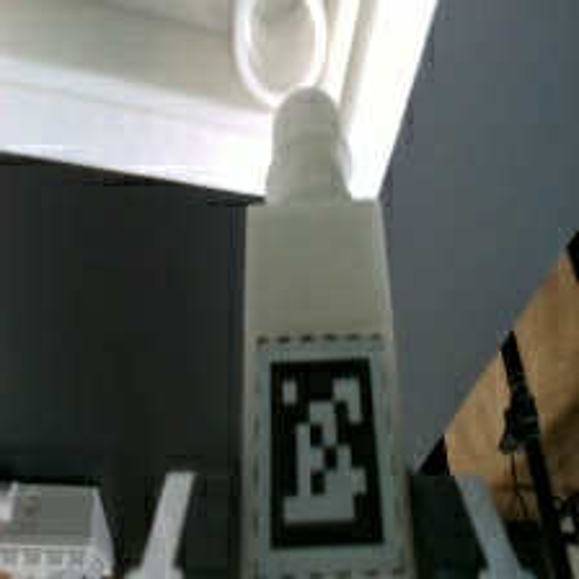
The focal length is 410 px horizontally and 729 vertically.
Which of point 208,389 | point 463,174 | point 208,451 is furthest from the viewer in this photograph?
point 208,451

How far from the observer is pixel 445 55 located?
19.0 centimetres

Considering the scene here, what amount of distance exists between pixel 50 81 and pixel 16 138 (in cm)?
2.2

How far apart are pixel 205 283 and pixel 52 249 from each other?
0.281ft

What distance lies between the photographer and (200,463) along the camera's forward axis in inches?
15.02

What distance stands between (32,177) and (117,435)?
0.171 m

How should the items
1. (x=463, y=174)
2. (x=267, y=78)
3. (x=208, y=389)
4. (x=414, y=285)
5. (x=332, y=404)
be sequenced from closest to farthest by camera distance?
1. (x=332, y=404)
2. (x=267, y=78)
3. (x=463, y=174)
4. (x=414, y=285)
5. (x=208, y=389)

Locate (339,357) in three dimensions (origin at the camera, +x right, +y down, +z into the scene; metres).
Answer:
(0.009, 0.008, 0.079)

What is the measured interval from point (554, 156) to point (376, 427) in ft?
0.664

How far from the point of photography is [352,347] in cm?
8.0

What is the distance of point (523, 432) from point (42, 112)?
581 millimetres

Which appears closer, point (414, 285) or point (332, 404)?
point (332, 404)

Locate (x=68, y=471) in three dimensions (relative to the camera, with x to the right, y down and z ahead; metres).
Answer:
(-0.205, 0.096, 0.373)

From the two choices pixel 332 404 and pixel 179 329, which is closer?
pixel 332 404

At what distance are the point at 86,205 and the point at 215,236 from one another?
69 millimetres

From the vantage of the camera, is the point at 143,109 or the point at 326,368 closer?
the point at 326,368

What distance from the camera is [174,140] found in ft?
0.542

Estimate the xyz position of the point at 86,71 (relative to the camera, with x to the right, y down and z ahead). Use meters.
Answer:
(-0.077, -0.045, 0.153)

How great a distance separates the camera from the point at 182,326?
0.277 metres

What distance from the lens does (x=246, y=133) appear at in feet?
0.546

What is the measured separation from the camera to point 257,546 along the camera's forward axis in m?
0.070

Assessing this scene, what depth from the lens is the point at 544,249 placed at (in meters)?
0.261

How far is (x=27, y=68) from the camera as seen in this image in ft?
0.493
